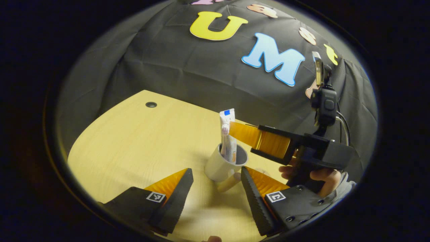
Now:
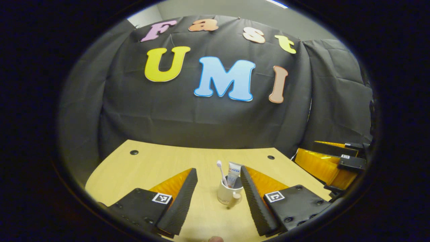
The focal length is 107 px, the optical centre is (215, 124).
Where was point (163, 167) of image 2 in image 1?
[185, 127]
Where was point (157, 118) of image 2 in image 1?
[191, 73]
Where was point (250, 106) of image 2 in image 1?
[290, 91]
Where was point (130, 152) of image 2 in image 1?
[146, 104]
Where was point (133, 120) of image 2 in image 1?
[160, 69]
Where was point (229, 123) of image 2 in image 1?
[264, 100]
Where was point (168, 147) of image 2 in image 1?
[190, 107]
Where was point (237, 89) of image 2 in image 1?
[283, 71]
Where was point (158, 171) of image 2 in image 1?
[178, 130]
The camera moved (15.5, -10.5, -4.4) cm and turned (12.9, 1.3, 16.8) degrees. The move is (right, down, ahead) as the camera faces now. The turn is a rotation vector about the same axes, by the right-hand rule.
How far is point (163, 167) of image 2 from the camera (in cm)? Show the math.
Match in image 1: (185, 127)
Lens distortion: too large to triangulate
Depth by eye ~ 48.2 cm
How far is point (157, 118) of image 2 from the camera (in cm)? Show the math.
Match in image 1: (191, 73)
Lens distortion: too large to triangulate
Depth by eye ~ 61.3 cm
